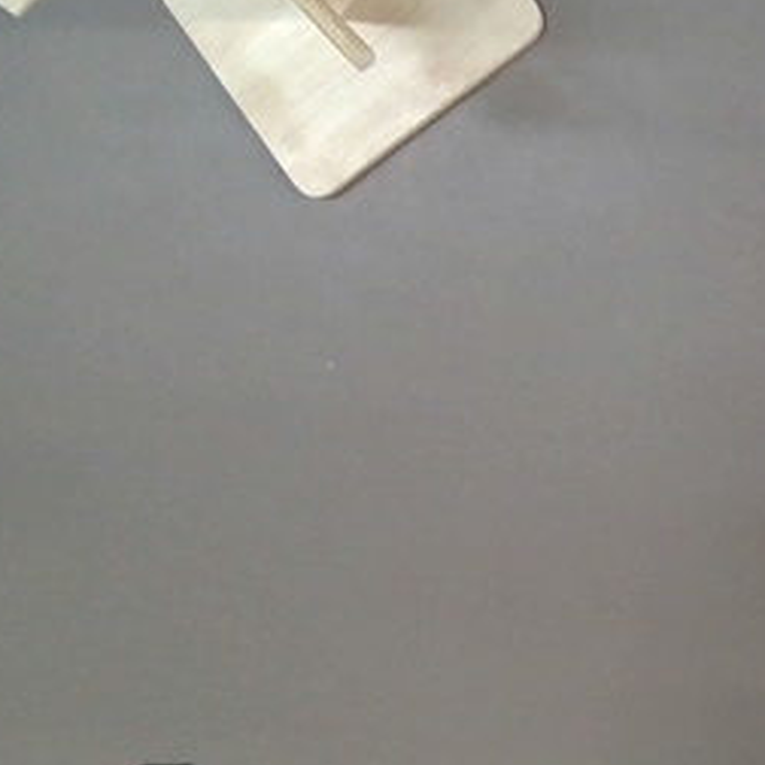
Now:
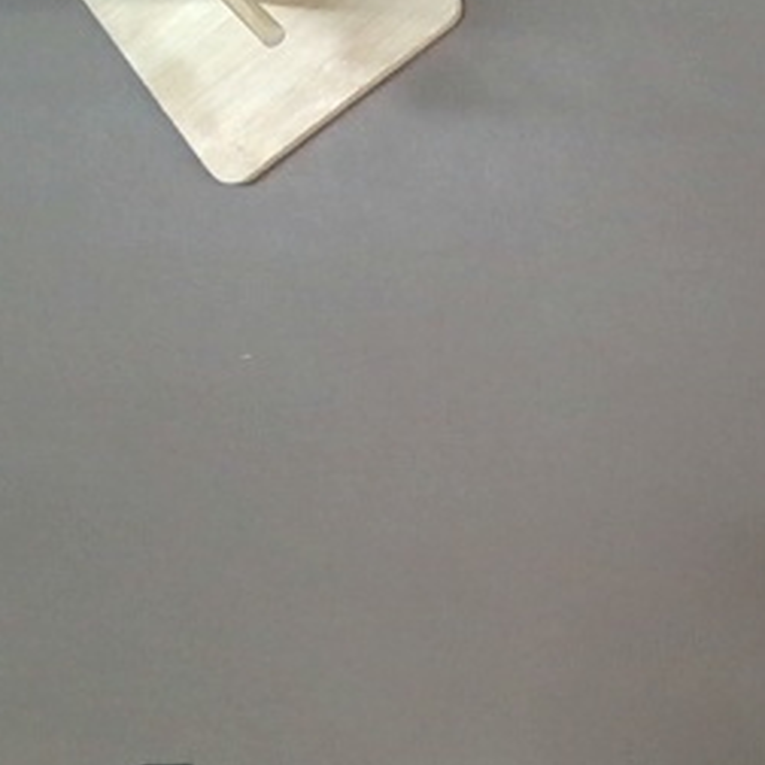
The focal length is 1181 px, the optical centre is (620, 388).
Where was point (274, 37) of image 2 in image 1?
[365, 61]
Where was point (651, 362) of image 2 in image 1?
[727, 376]
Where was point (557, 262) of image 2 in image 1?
[634, 275]
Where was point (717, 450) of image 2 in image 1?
out of view
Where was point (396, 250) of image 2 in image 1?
[475, 262]
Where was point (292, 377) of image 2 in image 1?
[373, 387]
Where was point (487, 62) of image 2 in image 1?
[567, 77]
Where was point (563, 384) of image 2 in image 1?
[639, 396]
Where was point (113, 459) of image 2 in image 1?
[199, 465]
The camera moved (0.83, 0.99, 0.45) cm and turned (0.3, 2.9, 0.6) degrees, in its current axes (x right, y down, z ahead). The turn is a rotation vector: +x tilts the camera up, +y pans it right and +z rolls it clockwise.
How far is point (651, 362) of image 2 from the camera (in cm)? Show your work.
Match in image 1: (727, 376)
Lens distortion: small
Without the rotation = (727, 376) rotated by (-0.3, -2.9, -0.6) degrees = (667, 381)
Parallax in y = 381 − 362 = 19 px
Pixels from centre = 381 − 388 = -7 px
Depth = (focal length × move down − pixels from centre × move ahead) ÷ parallax = (1181 × 0.99 − (-7) × 0.45) ÷ 19 = (1169.19 − (-3.15)) ÷ 19 = 1172.34 ÷ 19 = 61.7 cm
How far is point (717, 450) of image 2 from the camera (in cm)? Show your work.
Match in image 1: out of view, so can't triangulate
Depth by eye ≈ 63.2 cm
